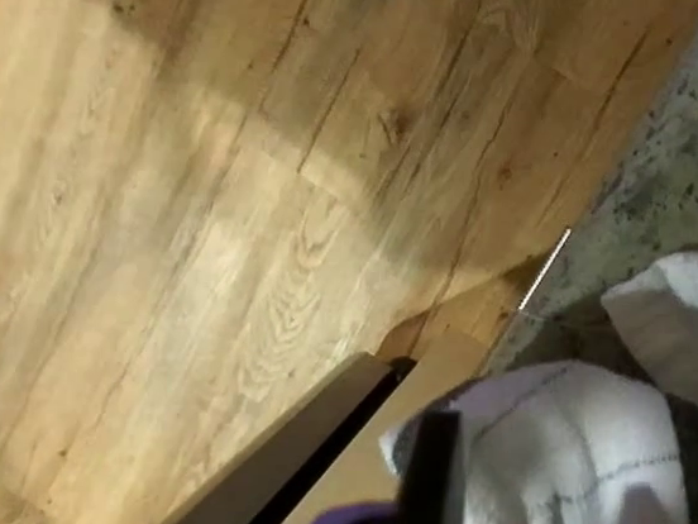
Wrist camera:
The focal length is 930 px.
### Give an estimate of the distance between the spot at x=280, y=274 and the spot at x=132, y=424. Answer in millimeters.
About 327mm.

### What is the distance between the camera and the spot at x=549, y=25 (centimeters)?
About 113cm.

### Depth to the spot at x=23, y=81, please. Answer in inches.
About 53in.

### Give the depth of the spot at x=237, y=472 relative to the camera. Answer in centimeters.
About 80cm.

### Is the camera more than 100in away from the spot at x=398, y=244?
Nope.

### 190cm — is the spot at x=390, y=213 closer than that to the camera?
Yep.

